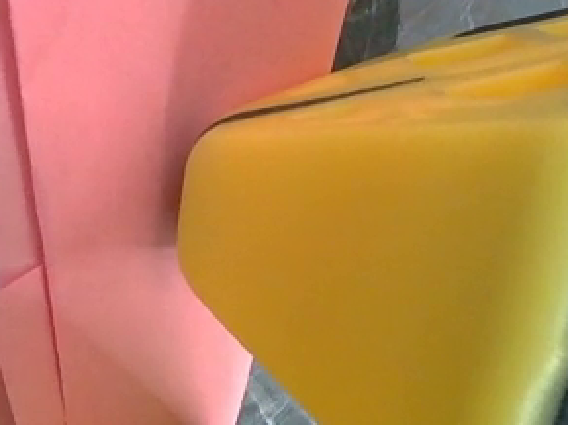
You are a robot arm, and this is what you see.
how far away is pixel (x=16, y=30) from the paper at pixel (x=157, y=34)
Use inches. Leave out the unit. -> 0.6
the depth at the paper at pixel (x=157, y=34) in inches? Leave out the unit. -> 2.8
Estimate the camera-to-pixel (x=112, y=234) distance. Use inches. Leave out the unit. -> 2.8
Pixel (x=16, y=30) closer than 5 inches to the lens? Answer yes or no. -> Yes
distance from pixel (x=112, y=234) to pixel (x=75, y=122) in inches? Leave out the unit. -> 0.5
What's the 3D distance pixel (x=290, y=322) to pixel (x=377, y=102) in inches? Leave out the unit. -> 0.8
